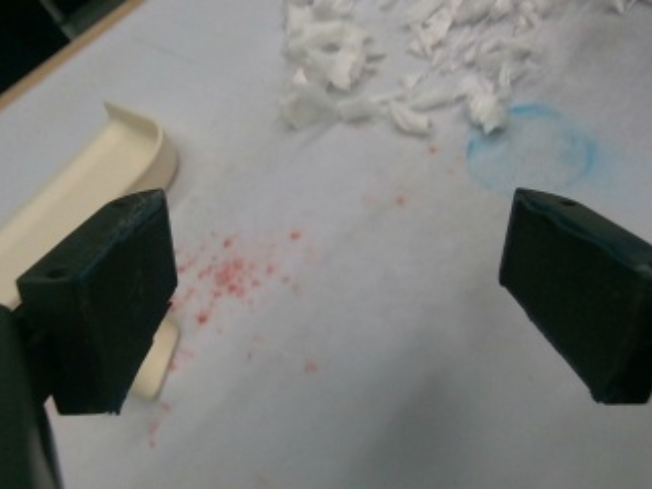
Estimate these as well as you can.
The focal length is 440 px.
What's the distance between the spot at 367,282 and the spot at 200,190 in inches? Looks like 4.2 inches.
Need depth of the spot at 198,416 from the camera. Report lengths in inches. About 6.1 inches.
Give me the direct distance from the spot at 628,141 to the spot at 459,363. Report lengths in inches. Roughly 4.1 inches in a straight line.
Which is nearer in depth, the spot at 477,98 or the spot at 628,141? The spot at 628,141 is closer.
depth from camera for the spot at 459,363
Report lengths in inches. It's roughly 5.4 inches from the lens.
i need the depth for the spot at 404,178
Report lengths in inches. Maybe 7.4 inches.
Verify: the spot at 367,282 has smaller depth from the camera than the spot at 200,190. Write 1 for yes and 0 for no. 1
